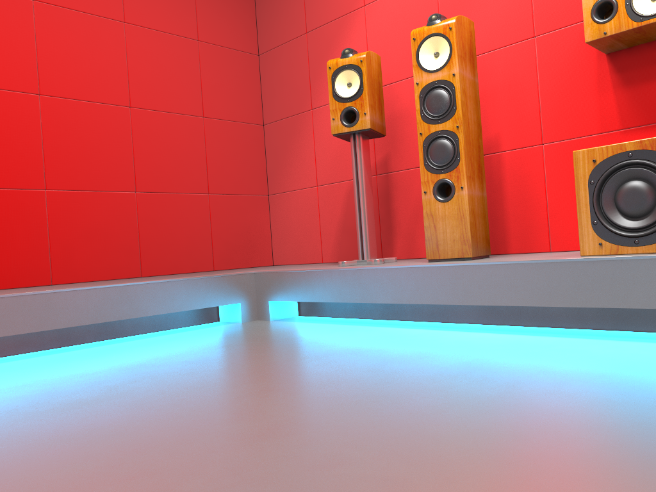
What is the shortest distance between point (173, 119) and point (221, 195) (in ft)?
1.86

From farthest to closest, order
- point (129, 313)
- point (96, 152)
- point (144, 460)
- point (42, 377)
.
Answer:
1. point (96, 152)
2. point (129, 313)
3. point (42, 377)
4. point (144, 460)

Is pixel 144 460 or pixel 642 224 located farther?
pixel 642 224

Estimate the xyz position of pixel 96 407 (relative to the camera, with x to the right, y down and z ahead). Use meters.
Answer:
(-0.55, 0.38, 1.34)

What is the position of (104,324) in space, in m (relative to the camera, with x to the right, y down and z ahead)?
(-1.00, 0.35, 2.55)

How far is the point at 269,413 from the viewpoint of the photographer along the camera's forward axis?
118 centimetres

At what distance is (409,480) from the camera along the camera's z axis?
0.80m

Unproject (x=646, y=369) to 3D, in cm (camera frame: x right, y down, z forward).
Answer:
(75, 29, 133)

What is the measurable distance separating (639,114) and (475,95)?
2.18 feet

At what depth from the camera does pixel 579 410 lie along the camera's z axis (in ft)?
3.48

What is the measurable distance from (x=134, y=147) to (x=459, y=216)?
2.01 metres

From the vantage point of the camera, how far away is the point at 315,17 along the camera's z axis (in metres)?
3.63

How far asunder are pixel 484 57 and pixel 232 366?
200 centimetres

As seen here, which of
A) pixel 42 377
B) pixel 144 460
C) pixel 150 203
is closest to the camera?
pixel 144 460

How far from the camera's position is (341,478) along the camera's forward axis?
821mm

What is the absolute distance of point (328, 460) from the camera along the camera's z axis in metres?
0.90

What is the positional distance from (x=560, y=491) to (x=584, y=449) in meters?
0.17

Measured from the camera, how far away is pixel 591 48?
8.06 ft

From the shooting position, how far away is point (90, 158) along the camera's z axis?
3.15 meters

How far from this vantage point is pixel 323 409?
1189 mm

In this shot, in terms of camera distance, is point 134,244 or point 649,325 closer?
point 649,325

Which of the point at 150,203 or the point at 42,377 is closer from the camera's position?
the point at 42,377

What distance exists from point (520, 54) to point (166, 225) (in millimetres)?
2187
